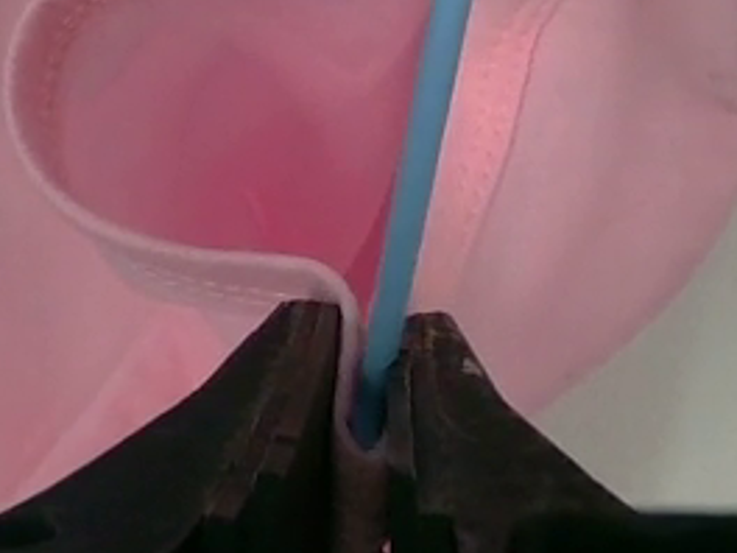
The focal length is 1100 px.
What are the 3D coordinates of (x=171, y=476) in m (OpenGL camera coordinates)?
(-0.015, -0.016, -0.088)

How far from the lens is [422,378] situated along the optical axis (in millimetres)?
112

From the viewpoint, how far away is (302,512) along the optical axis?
11.2 cm

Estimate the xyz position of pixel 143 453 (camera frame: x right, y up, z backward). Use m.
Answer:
(-0.019, -0.015, -0.093)

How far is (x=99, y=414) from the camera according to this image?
15.99 inches

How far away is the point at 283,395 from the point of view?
109 mm

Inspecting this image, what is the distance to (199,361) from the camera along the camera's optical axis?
40.2cm

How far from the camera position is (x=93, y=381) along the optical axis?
1.340 feet

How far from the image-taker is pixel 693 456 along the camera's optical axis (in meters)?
0.384

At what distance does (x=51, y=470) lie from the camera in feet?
1.317

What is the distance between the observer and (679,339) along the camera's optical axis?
0.387 meters
